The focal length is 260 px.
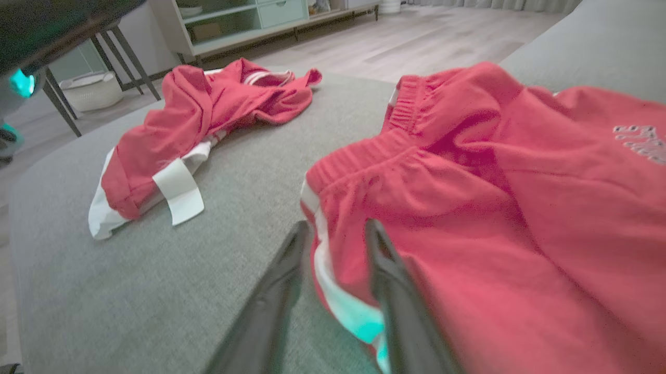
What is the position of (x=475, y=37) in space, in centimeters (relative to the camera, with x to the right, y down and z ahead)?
(102.7, -124.1, 181.8)

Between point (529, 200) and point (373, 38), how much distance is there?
7.530ft

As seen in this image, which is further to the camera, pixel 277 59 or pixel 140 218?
pixel 277 59

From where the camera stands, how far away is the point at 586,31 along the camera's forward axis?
20.92 inches

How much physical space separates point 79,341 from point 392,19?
311.7cm

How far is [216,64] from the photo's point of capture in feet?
6.079

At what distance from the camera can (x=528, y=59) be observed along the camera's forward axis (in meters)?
0.463

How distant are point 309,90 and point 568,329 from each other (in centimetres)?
31.4

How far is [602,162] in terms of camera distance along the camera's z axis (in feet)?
0.383

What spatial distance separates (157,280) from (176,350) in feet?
0.170

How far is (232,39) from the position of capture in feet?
5.606

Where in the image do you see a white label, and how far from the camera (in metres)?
(180, 192), 0.209 metres

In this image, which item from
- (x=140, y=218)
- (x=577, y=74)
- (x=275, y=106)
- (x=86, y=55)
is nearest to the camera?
(x=140, y=218)

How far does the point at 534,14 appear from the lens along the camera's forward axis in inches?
88.24

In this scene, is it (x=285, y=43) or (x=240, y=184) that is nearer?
(x=240, y=184)

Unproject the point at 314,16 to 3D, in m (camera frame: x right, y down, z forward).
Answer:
(-0.158, -1.555, 2.048)

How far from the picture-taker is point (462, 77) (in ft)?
0.610

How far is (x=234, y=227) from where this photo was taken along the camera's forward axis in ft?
0.593
